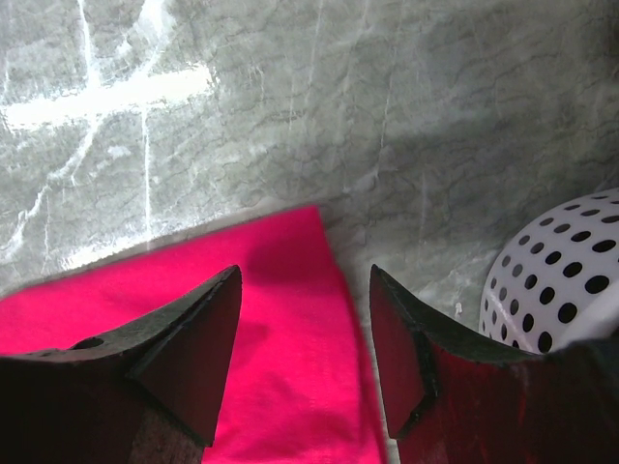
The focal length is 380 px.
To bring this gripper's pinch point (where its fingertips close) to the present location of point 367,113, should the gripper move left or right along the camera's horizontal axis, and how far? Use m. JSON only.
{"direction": "right", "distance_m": 0.026}

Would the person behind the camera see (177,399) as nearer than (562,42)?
Yes

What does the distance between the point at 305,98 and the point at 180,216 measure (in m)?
0.075

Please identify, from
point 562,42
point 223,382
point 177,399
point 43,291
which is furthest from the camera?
point 43,291

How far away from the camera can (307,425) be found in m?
0.209

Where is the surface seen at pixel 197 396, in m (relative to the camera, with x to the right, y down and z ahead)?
(-0.031, 0.044, 0.099)

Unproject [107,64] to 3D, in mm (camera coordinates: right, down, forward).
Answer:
(-82, -65, 147)

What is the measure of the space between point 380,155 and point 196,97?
0.079 m

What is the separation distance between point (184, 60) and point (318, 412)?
7.21 inches

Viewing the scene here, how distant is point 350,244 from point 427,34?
0.092 m

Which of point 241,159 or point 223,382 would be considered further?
point 241,159

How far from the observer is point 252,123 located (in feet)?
0.514

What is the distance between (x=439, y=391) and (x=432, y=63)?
0.130 m

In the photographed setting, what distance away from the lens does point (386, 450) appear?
220 mm

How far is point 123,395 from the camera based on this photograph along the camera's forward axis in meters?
0.062

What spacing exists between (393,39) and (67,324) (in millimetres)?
198

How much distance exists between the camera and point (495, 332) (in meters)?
0.156

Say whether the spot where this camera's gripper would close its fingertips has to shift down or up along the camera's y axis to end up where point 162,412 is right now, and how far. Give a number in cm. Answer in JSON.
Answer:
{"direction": "down", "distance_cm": 1.9}

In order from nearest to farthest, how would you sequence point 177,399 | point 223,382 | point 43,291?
point 177,399
point 223,382
point 43,291

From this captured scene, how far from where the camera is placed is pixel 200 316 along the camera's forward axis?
3.96 inches

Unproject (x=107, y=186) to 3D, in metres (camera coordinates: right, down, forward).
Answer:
(-0.091, -0.019, 0.164)

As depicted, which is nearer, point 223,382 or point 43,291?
point 223,382

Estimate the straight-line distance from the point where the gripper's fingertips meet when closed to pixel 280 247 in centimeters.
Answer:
3.1

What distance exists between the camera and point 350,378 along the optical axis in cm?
20.0

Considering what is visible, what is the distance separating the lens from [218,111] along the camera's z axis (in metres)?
0.155

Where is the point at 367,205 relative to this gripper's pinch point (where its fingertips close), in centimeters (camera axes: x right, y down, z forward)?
(2.8, -3.0, 2.2)

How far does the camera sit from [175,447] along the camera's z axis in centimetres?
8.4
